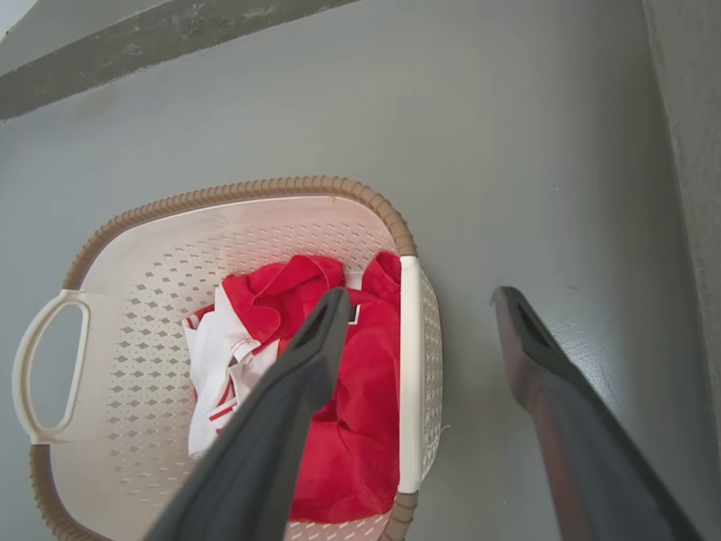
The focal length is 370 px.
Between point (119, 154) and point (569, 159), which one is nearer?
point (569, 159)

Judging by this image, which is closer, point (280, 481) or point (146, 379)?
point (280, 481)

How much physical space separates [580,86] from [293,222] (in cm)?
28.5

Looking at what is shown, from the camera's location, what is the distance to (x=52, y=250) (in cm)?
59.4

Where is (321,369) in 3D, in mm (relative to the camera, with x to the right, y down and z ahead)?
(-8, 22, 84)

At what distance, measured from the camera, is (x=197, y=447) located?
30.1 cm

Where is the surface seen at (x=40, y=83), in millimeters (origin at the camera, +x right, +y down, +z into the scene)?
(-542, -318, 667)

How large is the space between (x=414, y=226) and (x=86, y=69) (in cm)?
62.8

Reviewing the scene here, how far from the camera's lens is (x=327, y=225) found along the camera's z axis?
27.1cm

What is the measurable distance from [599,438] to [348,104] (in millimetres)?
427

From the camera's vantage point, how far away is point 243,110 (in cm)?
49.2

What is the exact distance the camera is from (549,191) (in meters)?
0.30

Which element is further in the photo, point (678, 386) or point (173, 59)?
point (173, 59)

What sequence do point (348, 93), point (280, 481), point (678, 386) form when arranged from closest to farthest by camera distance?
point (280, 481), point (678, 386), point (348, 93)

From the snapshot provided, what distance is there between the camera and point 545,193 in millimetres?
303

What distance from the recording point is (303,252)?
0.32 meters

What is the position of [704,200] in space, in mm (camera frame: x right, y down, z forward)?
(145, -30, 136)

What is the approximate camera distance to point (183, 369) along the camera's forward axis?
369mm

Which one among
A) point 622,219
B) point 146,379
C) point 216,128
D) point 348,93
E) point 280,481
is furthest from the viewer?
point 216,128

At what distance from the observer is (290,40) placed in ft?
1.60

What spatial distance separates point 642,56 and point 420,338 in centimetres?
33.8

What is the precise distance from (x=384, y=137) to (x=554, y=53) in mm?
185

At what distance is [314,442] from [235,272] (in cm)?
18.3
